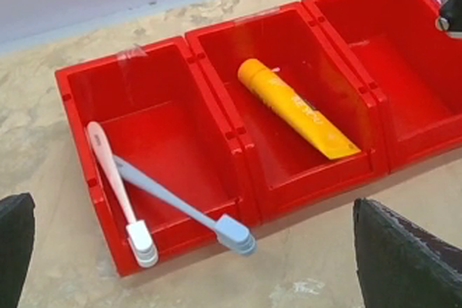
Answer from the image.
The forward offset of the white toothbrush at (143, 245) from the gripper's fingertips along the gripper's axis is 11 cm.
To reach the white toothbrush at (143, 245), the hand has to go left.
